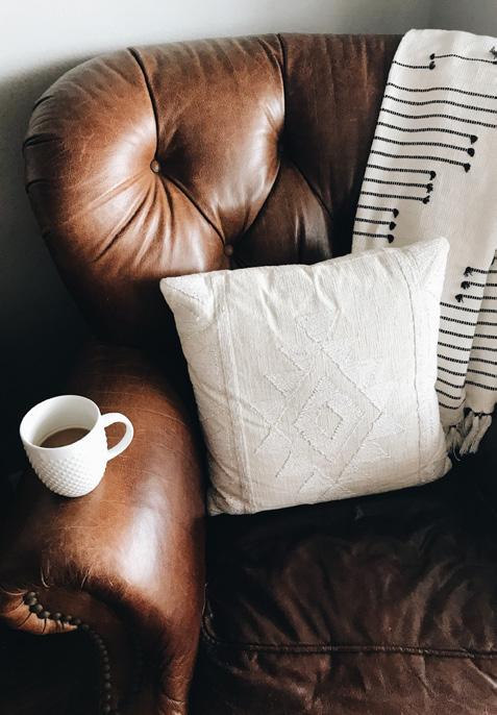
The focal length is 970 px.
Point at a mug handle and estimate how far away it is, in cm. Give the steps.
Position in the image: (126, 435)
Opposite edges: (117, 412), (120, 453)
Size in the image = sqrt((120 - 117)^2 + (453 - 412)^2) = 41 px
Actual size ≈ 5.0 cm
Depth = focal length * actual size / size in the image = 970 * 5.0 / 41 = 118.3 cm
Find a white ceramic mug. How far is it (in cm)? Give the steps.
Position in the image: (75, 454)
Opposite edges: (27, 413), (105, 466)
Size in the image = sqrt((105 - 27)^2 + (466 - 413)^2) = 94 px
Actual size ≈ 10.9 cm
Depth = focal length * actual size / size in the image = 970 * 10.9 / 94 = 112.5 cm
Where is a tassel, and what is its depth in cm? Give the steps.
Position in the image: (474, 432)
Opposite edges: (463, 454), (481, 414)
Size in the image = sqrt((481 - 463)^2 + (454 - 414)^2) = 44 px
Actual size ≈ 6.5 cm
Depth = focal length * actual size / size in the image = 970 * 6.5 / 44 = 143.3 cm
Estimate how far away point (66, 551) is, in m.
1.09
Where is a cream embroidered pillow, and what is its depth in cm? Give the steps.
Position in the image: (315, 376)
Opposite edges: (204, 430), (438, 316)
Size in the image = sqrt((438 - 204)^2 + (430 - 316)^2) = 260 px
Actual size ≈ 34.3 cm
Depth = focal length * actual size / size in the image = 970 * 34.3 / 260 = 128.0 cm
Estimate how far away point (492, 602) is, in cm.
124.1
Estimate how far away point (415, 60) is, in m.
1.37
